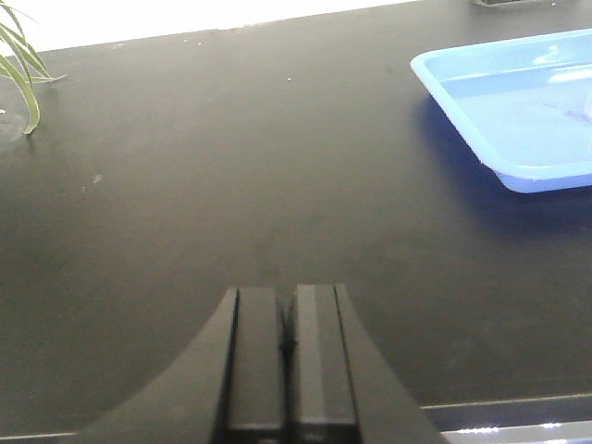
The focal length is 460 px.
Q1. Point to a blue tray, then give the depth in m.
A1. x=462, y=92, 0.47 metres

